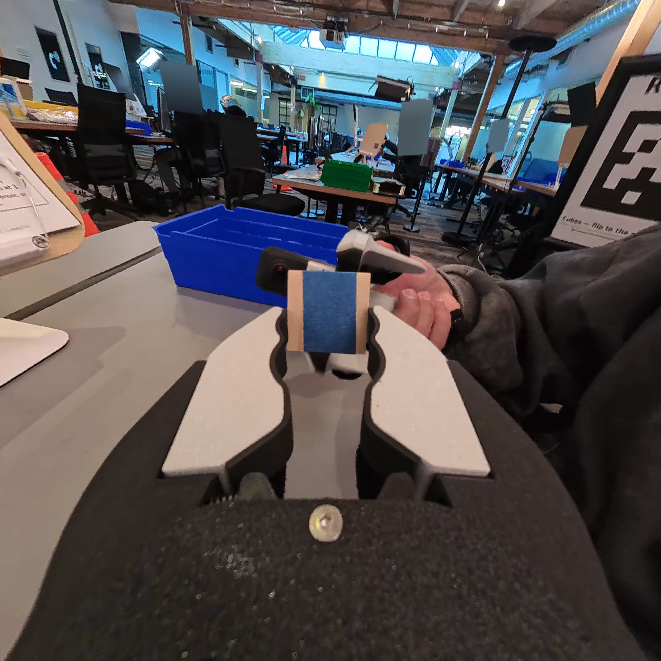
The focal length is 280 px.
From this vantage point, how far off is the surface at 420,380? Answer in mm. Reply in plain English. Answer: The image puts the surface at 420,380 at a depth of 85 mm.
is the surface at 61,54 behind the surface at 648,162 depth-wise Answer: yes
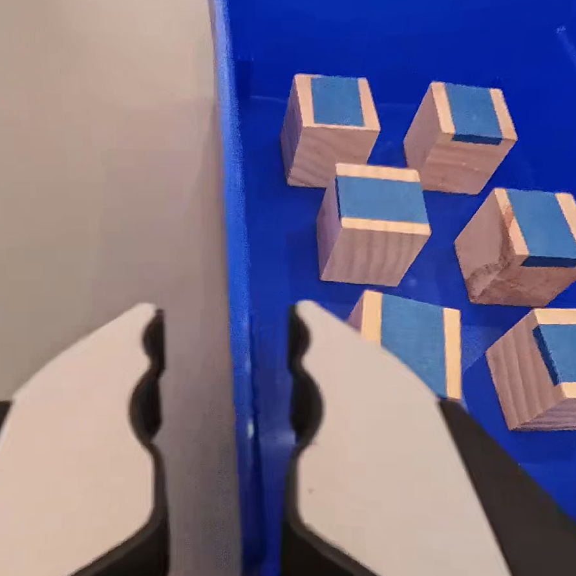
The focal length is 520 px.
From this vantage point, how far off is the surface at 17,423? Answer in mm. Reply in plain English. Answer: The image puts the surface at 17,423 at a depth of 81 mm.
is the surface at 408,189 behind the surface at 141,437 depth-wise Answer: yes
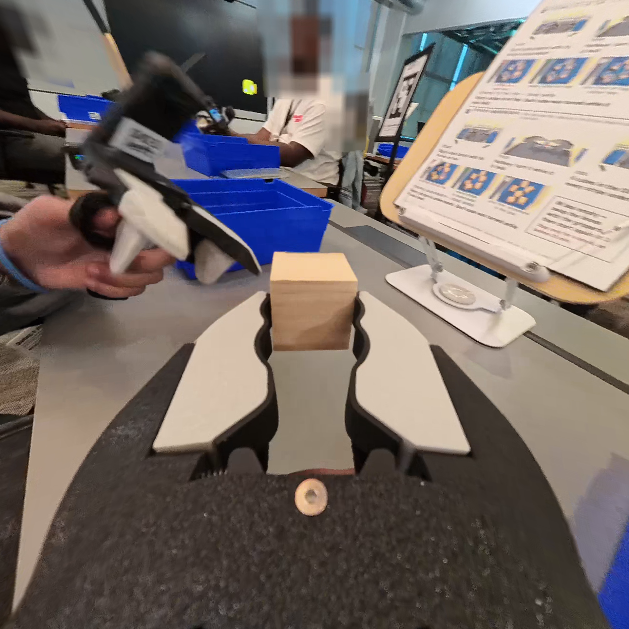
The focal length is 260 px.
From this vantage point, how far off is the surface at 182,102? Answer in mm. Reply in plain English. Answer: The image puts the surface at 182,102 at a depth of 219 mm.
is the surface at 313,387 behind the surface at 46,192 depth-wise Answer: no
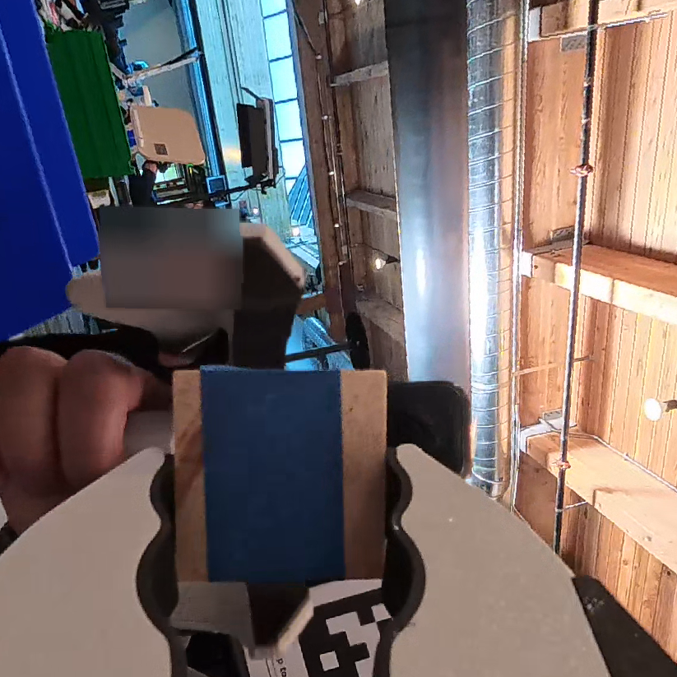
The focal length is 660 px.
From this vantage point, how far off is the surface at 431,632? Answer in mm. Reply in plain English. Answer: The image puts the surface at 431,632 at a depth of 77 mm.
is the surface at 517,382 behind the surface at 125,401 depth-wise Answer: yes
